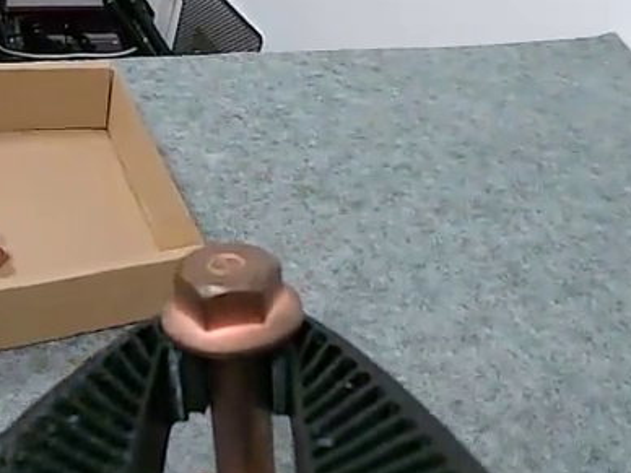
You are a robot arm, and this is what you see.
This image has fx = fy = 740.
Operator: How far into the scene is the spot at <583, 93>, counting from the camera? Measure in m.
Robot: Along the camera's viewing axis, the spot at <583, 93> is 0.615 metres out.
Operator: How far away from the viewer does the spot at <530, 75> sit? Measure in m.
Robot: The camera sees the spot at <530, 75> at a depth of 0.623 metres.
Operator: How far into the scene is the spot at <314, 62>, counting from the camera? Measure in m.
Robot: The estimated depth of the spot at <314, 62> from the camera is 0.576 metres.
